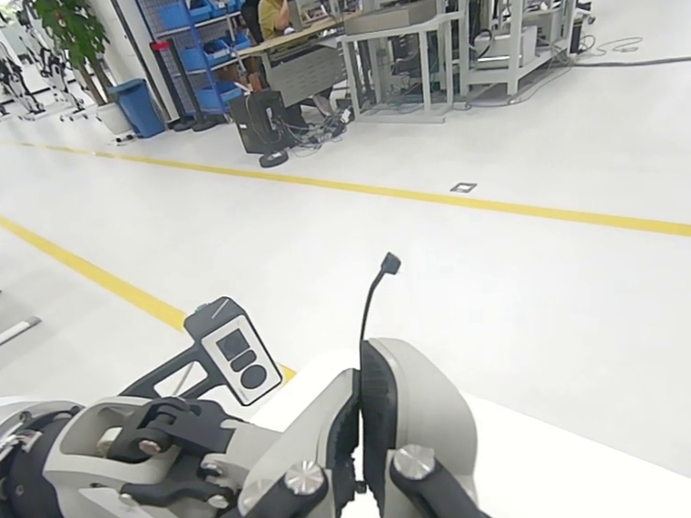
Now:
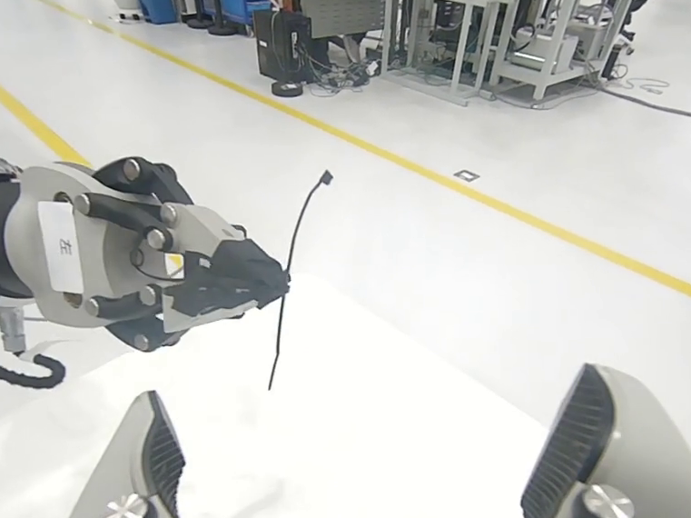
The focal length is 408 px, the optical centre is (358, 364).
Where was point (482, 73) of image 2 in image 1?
[451, 87]
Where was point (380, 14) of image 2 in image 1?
[340, 66]
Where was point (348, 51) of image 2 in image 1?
[320, 107]
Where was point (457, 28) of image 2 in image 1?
[416, 55]
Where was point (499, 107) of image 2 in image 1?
[477, 113]
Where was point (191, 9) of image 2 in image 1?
[174, 116]
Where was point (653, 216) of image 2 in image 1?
[670, 171]
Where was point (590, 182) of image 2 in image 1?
[591, 156]
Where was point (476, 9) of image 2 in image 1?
[429, 33]
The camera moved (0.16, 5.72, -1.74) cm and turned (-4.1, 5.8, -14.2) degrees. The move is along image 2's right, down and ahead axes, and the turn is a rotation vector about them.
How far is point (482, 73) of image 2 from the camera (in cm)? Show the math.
Same point in image 1: (451, 87)
Lens distortion: small
Without the rotation = (451, 87) rotated by (4.1, -5.8, 14.2) degrees = (482, 78)
Disparity in y = 78 − 73 = 5 px, too small to triangulate
Depth ≈ 332.5 cm
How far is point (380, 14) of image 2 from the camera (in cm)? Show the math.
Same point in image 1: (340, 66)
Lens distortion: small
Without the rotation = (340, 66) rotated by (4.1, -5.8, 14.2) degrees = (379, 19)
Disparity in y = 19 − 14 = 5 px, too small to triangulate
Depth ≈ 349.3 cm
